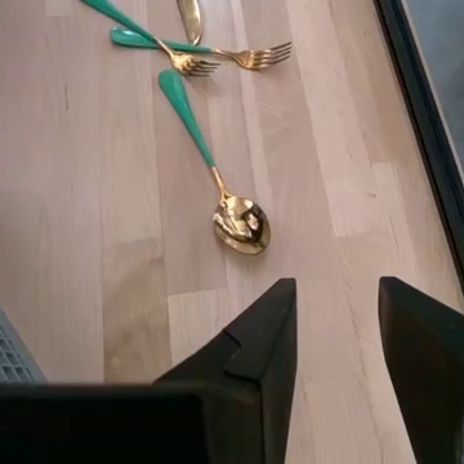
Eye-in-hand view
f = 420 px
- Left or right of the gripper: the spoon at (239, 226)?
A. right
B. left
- B. left
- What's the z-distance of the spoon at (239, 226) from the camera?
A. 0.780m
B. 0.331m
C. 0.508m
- B. 0.331m
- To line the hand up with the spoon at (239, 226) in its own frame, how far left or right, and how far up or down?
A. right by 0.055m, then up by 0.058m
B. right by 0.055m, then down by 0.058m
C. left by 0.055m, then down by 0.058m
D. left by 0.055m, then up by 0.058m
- C. left by 0.055m, then down by 0.058m
